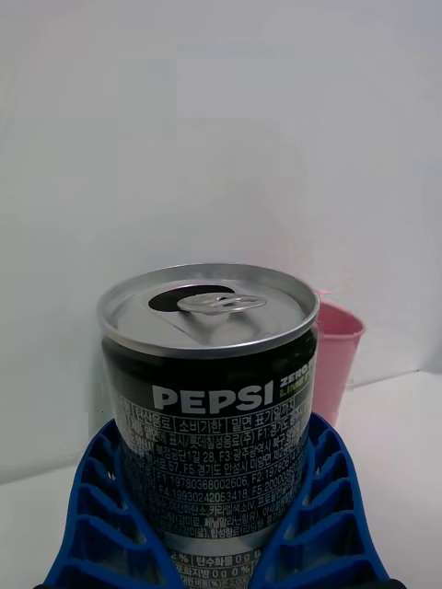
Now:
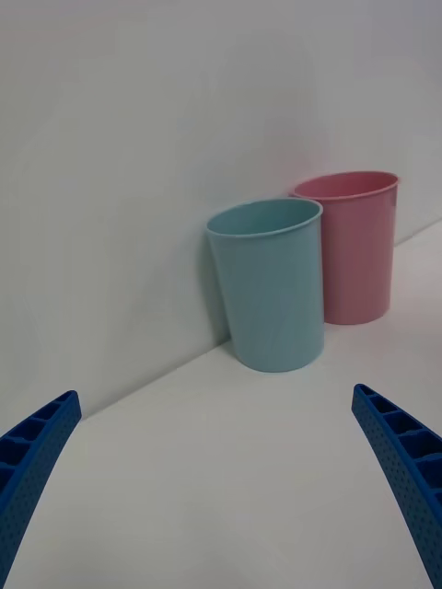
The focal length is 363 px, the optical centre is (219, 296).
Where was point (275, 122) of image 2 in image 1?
[247, 221]
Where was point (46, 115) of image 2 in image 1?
out of view
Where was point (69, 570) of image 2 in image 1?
out of view
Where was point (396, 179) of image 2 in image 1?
[362, 328]
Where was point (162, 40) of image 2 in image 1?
[138, 88]
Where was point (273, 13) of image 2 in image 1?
[275, 112]
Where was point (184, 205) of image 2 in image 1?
[104, 277]
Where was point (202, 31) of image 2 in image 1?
[190, 98]
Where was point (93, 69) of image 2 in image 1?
[35, 82]
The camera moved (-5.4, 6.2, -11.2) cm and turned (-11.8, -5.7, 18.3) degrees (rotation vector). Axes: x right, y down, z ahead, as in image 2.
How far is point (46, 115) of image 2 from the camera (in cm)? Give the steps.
Match in image 1: out of view, so can't triangulate
Depth ~ 40.4 cm
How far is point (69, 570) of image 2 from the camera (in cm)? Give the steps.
Match in image 1: out of view, so can't triangulate
Depth ~ 35.7 cm
